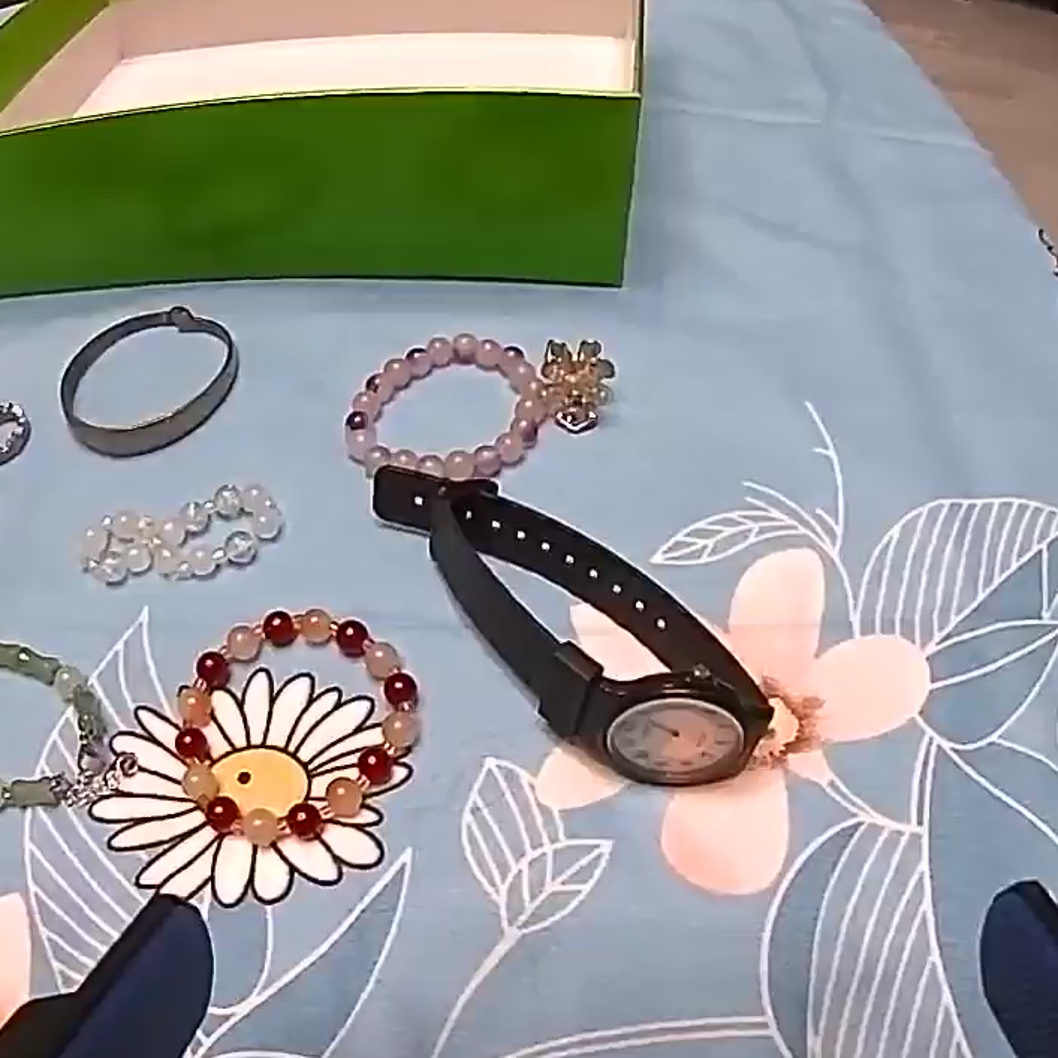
nearer the camera, the green box or the black watch - the black watch
the black watch estimated length - 11.4 cm
